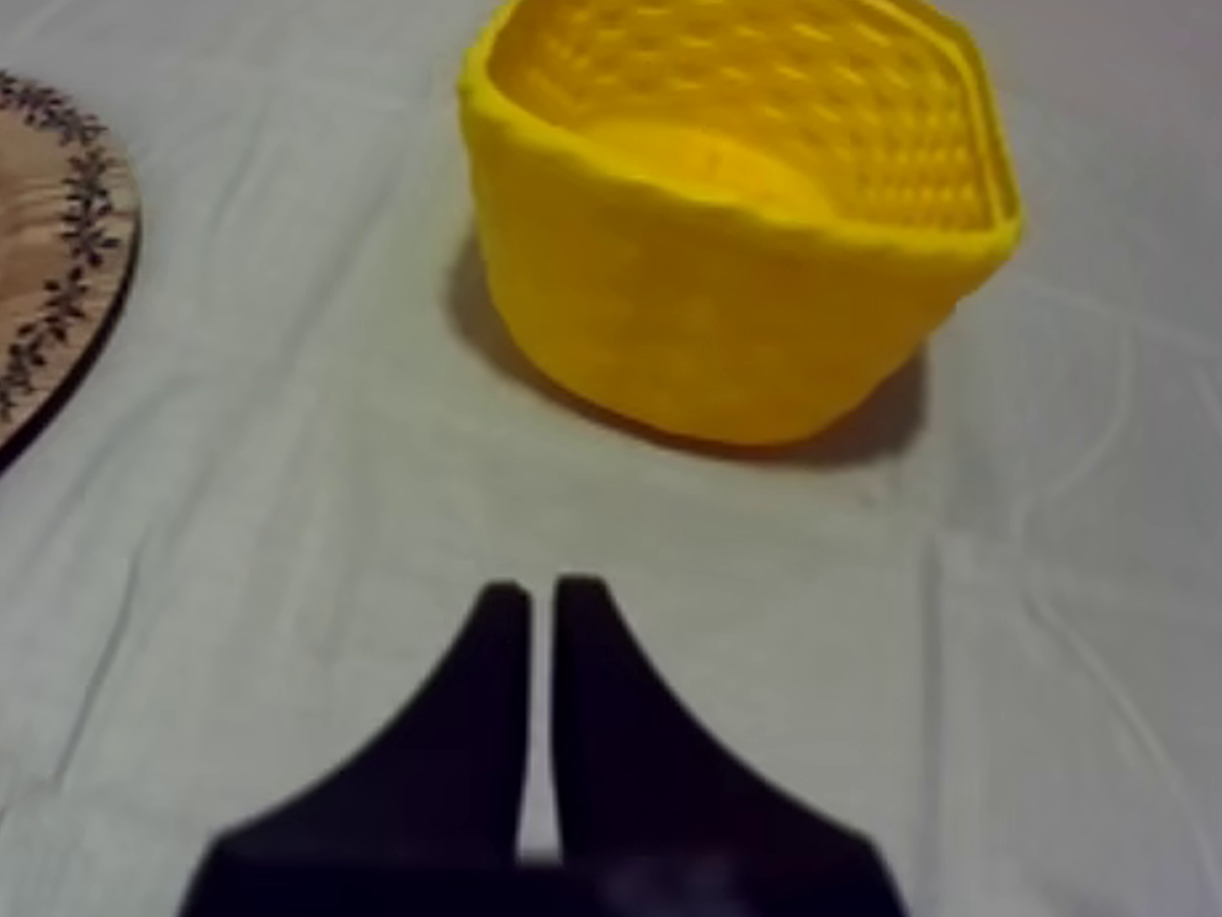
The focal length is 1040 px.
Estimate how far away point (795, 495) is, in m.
0.35
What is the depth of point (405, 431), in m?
0.33
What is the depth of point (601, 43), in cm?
43.4
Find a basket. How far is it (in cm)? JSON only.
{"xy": [790, 269], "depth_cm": 27.4}
